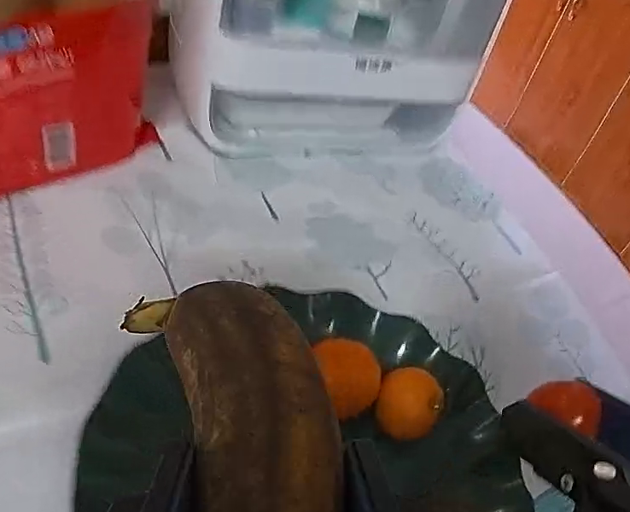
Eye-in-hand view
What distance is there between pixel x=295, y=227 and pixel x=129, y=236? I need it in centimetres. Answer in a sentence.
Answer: The estimated distance from pixel x=129, y=236 to pixel x=295, y=227 is 12.1 cm.
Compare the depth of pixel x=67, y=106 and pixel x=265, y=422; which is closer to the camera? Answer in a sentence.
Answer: Of pixel x=265, y=422 and pixel x=67, y=106, the one nearer the lens is pixel x=265, y=422.
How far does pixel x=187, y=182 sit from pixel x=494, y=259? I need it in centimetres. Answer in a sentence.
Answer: The distance from pixel x=494, y=259 to pixel x=187, y=182 is 25.6 cm.
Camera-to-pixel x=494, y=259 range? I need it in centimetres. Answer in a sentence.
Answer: The camera is separated from pixel x=494, y=259 by 42.4 cm.
